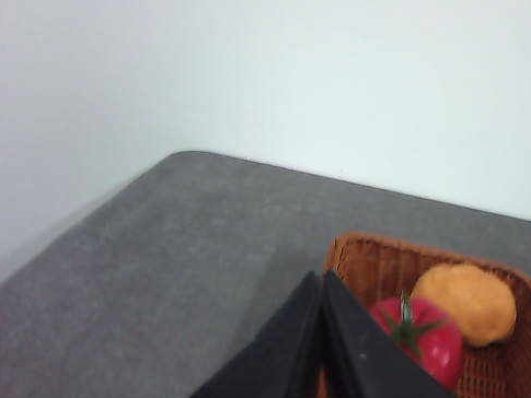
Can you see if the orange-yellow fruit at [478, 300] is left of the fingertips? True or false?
false
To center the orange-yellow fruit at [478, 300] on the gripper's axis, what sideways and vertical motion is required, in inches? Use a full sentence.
The gripper should go 5.1 inches to the right and 7.0 inches down.
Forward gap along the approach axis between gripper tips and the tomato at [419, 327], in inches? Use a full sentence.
For the fingertips to be even with the tomato at [419, 327], the arm must advance 7.0 inches.
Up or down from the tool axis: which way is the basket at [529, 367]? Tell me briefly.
Go down.
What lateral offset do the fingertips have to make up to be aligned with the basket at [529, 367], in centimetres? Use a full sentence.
For the fingers to line up with the basket at [529, 367], the hand should shift 16.2 centimetres to the right.
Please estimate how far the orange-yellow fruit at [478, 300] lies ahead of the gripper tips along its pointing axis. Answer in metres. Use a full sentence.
Along the tool axis, the orange-yellow fruit at [478, 300] sits beyond the tool tip by 0.245 metres.
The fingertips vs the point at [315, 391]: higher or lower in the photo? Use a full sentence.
The fingertips are higher in the photo.
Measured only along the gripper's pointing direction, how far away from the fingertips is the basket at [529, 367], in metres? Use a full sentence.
Measured along the approach axis, the fingertips are short of the basket at [529, 367] by 0.209 metres.
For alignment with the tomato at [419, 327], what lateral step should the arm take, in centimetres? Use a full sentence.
To line the gripper up with the tomato at [419, 327], it needs to move 6.6 centimetres to the right.
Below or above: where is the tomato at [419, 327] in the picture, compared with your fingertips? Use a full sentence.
The tomato at [419, 327] appears below the fingertips in the picture.
